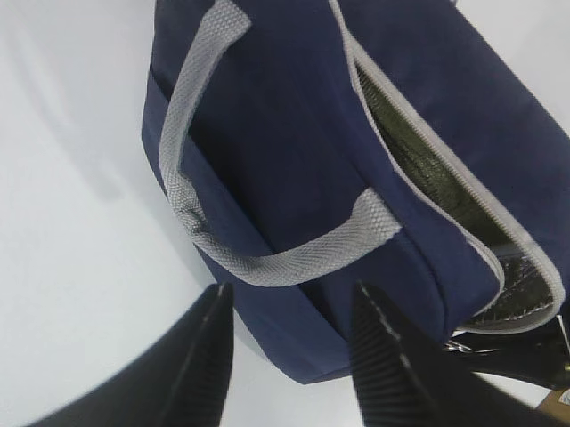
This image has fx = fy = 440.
Give the depth of pixel (95, 148) relative to the camera. Give it in cm. A rough figure will do. Answer in JSON.
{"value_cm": 34}
How far away from the viewer does pixel (94, 395) sit? Give it in cm. A rough figure will do. Answer in JSON.
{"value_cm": 7}
Not the pixel distance, the real one: how far is pixel (2, 36) from pixel (26, 235)? Give it in cm. A rough figure will do. Answer in JSON.
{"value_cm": 15}
Estimate the distance between the camera and pixel (2, 36). Give it in cm. A rough figure will do. Answer in JSON.
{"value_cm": 33}
is the camera less than 22cm away from pixel (138, 171)
Answer in JSON.
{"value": false}
